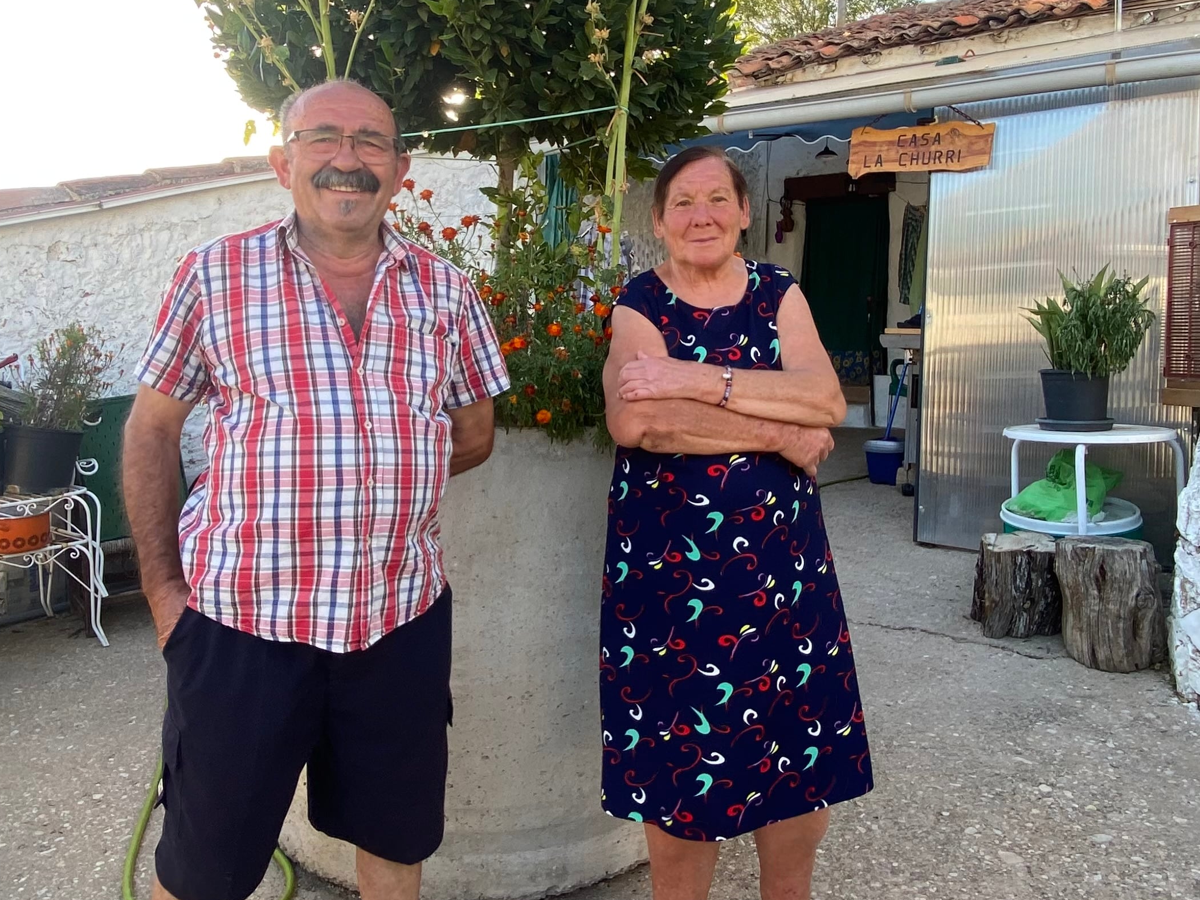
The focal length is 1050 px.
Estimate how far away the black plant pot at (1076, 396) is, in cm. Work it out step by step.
Endpoints: (1037, 421), (1113, 421)
Physical size: about 35.5 cm
Size in the image = 1113 - 1037 = 76 px
Distance = focal length * physical size / size in the image = 1050 * 35.5 / 76 = 490.5 cm
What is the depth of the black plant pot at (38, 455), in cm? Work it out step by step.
Endpoints: (4, 459), (78, 459)
Physical size: about 28.9 cm
Size in the image = 78 - 4 = 74 px
Distance = focal length * physical size / size in the image = 1050 * 28.9 / 74 = 410.1 cm
